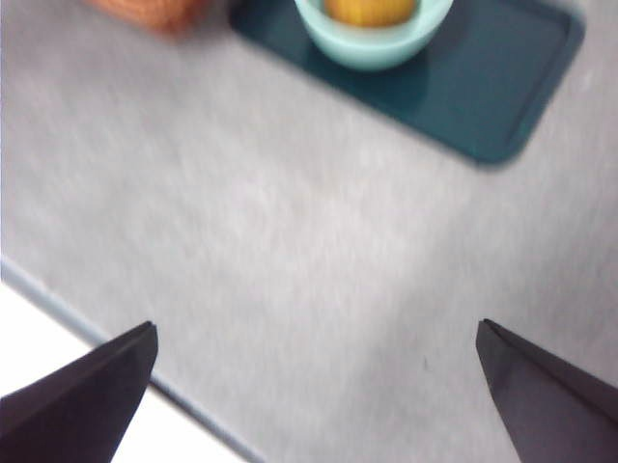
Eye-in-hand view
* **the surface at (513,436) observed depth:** 4.1 inches
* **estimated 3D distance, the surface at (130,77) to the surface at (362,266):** 9.9 inches
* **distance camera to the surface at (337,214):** 12.9 inches
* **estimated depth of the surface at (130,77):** 14.6 inches
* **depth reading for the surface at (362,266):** 12.4 inches
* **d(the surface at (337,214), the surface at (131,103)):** 7.7 inches
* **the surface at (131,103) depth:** 14.3 inches
